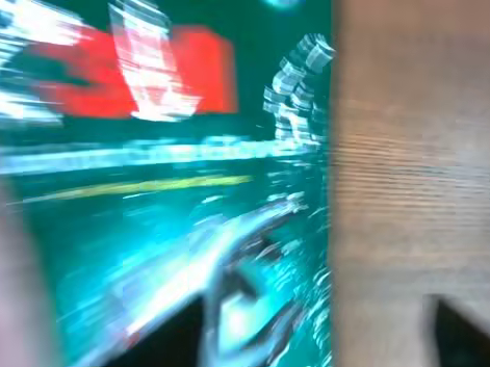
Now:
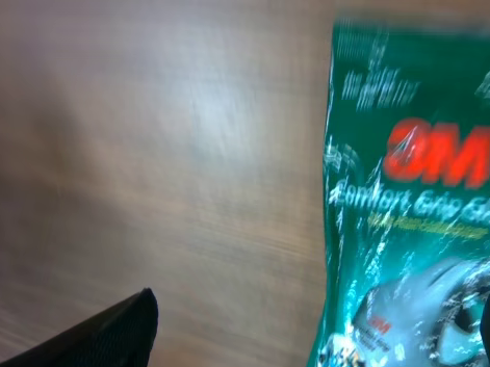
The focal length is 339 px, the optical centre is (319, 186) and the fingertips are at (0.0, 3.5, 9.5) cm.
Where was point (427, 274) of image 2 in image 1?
[182, 246]
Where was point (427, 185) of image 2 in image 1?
[136, 121]
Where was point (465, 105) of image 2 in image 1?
out of view
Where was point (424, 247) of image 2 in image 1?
[166, 213]
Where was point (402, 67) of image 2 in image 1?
out of view
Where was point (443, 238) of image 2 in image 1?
[188, 195]
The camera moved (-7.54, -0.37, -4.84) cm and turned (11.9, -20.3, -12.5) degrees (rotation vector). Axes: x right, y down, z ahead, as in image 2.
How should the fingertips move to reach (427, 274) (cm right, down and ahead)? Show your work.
In image 1: (182, 246)
Lens distortion: small
Corrected for the turn = (182, 246) rotated by (-11.9, 20.3, 12.5) degrees = (288, 296)
Disparity in x = 288 - 427 = -139 px
Pixels from centre = 288 - 319 = -31 px
Depth = (focal length * move right - pixels from centre * move ahead) / disparity = (339 * (-7.54) - (-31) * (-4.84)) / (-139) = (-2556.06 - 150.04) / (-139) = -2706.1 / (-139) = 19.5 cm
Right of the camera = (x - centre x) * depth / focal length = (427 - 319) * 19.5 / 339 = 6.2 cm
Down from the camera = (y - centre y) * depth / focal length = (274 - 186) * 19.5 / 339 = 5.1 cm
Offset = (right, down, depth) - fingertips = (6.2, 5.1, 19.5) - (0.0, 3.5, 9.5) = (6.2, 1.6, 10.0) cm
Between the fingers? no
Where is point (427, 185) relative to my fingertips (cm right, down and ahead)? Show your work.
In image 1: (136, 121)
Lens distortion: small
Corrected for the turn = (136, 121) rotated by (-11.9, 20.3, 12.5) degrees = (281, 174)
Disparity in x = 281 - 427 = -146 px
Pixels from centre = 281 - 319 = -38 px
Depth = (focal length * move right - pixels from centre * move ahead) / disparity = (339 * (-7.54) - (-38) * (-4.84)) / (-146) = (-2556.06 - 183.92) / (-146) = -2739.98 / (-146) = 18.8 cm
Right of the camera = (x - centre x) * depth / focal length = (427 - 319) * 18.8 / 339 = 6.0 cm
Down from the camera = (y - centre y) * depth / focal length = (185 - 186) * 18.8 / 339 = -0.1 cm
Offset = (right, down, depth) - fingertips = (6.0, -0.1, 18.8) - (0.0, 3.5, 9.5) = (6.0, -3.6, 9.3) cm
Between the fingers? no
